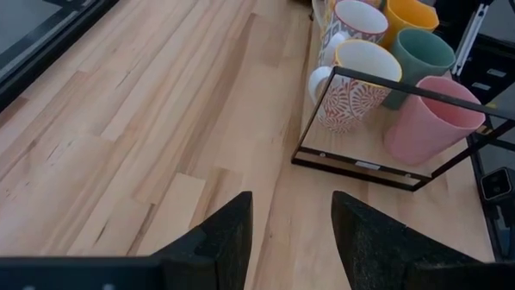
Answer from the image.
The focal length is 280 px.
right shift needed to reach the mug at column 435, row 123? yes
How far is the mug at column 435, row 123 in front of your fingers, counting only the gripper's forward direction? about 22.4 cm
